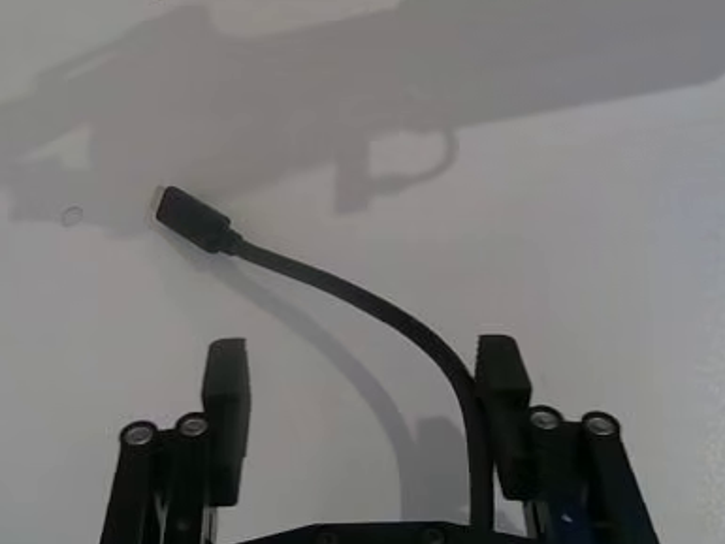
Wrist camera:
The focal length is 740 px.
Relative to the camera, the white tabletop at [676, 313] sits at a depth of 23 cm.
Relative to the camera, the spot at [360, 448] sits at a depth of 23 cm.
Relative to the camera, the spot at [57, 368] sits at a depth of 26 cm.
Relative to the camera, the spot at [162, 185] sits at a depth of 29 cm.
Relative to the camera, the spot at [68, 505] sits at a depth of 23 cm.
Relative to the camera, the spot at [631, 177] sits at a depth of 26 cm.
